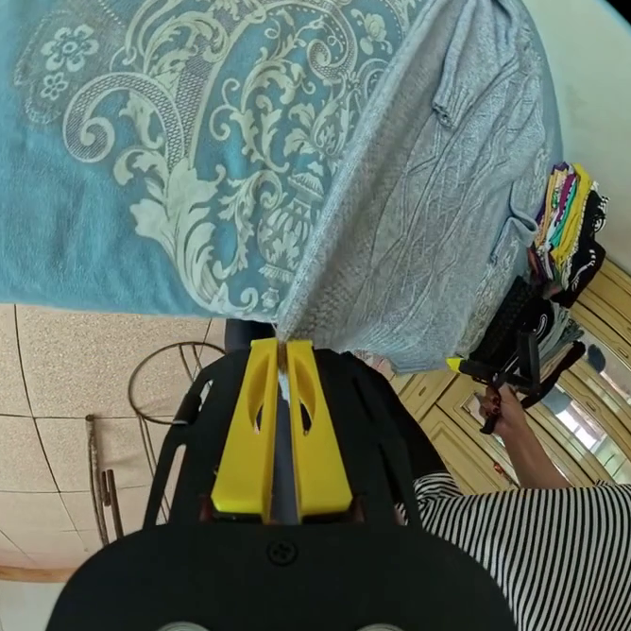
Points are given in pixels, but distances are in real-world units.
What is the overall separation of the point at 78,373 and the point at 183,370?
32.2cm

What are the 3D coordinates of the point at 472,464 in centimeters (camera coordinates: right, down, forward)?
(98.2, 84.6, 128.5)

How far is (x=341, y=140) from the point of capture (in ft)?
0.637

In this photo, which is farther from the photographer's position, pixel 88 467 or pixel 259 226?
pixel 88 467

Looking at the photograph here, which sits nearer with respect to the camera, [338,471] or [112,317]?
[338,471]

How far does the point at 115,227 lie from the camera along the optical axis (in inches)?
5.11

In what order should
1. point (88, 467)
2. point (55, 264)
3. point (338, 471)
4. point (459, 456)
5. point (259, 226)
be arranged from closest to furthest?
point (338, 471), point (55, 264), point (259, 226), point (88, 467), point (459, 456)

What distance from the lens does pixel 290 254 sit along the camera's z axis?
0.221 m

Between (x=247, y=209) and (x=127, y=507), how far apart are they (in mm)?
1584

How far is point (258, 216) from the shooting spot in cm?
18.9

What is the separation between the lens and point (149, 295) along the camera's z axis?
0.541 ft

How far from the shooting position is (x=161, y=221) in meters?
0.147

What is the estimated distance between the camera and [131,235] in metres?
0.139

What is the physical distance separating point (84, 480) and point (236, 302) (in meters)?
1.196

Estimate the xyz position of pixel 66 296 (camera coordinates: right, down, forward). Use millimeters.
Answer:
(-165, -20, 128)

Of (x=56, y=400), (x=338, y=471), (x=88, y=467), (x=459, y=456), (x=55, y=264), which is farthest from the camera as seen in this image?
(x=459, y=456)

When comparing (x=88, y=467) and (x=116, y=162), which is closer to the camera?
(x=116, y=162)

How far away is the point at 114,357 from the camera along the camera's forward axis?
23.00 inches

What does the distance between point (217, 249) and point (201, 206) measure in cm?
3.4

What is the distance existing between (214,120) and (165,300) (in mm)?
130

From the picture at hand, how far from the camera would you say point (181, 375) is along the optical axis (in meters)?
0.742

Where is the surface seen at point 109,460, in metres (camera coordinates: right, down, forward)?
(-0.791, 0.541, 0.712)

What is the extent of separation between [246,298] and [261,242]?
0.159ft
